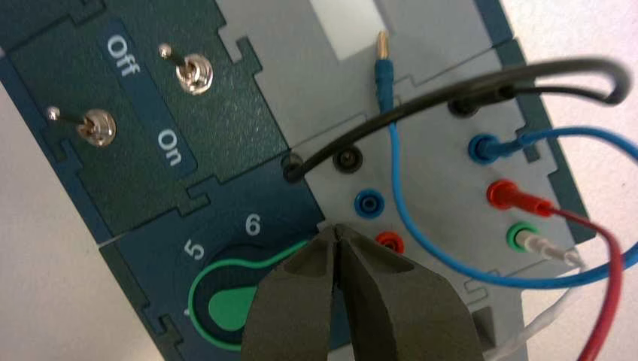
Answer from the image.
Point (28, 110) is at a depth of 15.0 cm.
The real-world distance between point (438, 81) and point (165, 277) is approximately 15.8 cm.
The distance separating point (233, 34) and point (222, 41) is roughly 0.6 cm.
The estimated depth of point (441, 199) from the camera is 14.6 cm.
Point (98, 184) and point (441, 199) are 16.2 cm apart.
